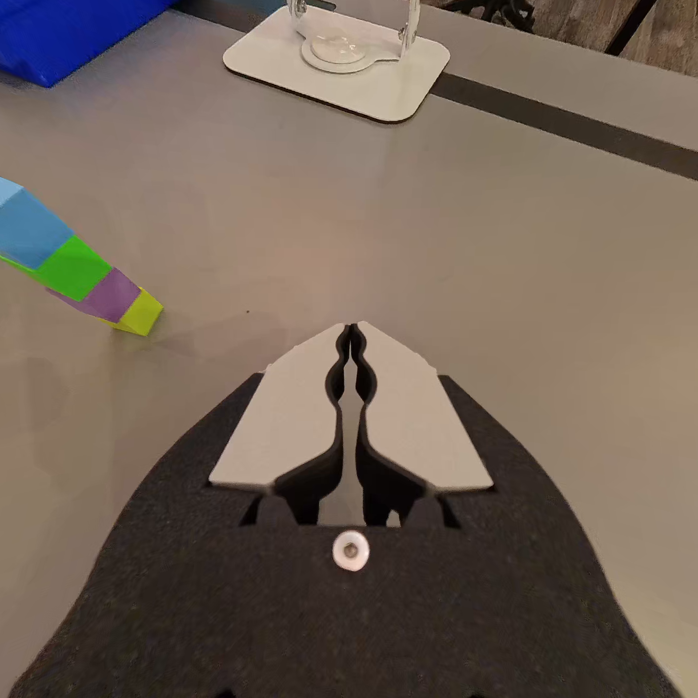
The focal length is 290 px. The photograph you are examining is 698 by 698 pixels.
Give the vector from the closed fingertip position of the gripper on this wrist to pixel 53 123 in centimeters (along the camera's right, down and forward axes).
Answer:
(-28.5, -20.7, 13.9)

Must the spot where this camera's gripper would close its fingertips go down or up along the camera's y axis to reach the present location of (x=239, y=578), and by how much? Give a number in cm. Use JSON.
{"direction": "down", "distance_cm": 4.6}

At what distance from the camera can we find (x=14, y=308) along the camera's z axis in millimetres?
208

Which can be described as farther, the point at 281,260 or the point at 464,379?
the point at 281,260

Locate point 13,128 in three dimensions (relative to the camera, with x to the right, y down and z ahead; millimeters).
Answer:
(-318, -210, 278)

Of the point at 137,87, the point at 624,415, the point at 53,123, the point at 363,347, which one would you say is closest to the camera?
the point at 363,347

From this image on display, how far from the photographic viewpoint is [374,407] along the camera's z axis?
0.269ft

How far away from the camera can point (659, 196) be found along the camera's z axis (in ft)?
0.880

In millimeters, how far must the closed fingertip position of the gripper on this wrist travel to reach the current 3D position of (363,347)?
36

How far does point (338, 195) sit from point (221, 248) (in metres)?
0.110

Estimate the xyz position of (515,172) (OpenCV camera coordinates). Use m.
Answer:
(0.157, -0.166, 0.276)

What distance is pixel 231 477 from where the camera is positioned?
0.210ft

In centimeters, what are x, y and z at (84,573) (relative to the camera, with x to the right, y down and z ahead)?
(-13.8, 11.7, 15.2)

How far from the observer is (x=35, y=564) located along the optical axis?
6.02 inches

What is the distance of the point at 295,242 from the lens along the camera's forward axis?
0.238 meters

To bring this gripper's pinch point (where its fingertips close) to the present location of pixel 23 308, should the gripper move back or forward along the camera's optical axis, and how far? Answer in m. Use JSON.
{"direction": "forward", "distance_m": 0.065}

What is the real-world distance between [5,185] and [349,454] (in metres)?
0.200

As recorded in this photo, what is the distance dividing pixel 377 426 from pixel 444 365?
5.43 inches

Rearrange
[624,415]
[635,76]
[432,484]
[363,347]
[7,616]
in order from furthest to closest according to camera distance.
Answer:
[635,76], [624,415], [7,616], [363,347], [432,484]

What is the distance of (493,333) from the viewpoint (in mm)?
212

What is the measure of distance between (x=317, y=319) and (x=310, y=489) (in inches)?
6.03

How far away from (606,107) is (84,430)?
557 mm

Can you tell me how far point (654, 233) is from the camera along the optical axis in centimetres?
25.1

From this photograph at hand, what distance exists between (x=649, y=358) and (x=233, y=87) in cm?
45.4

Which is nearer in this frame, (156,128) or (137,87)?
(156,128)

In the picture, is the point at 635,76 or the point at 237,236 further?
the point at 635,76

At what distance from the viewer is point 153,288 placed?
0.715 feet
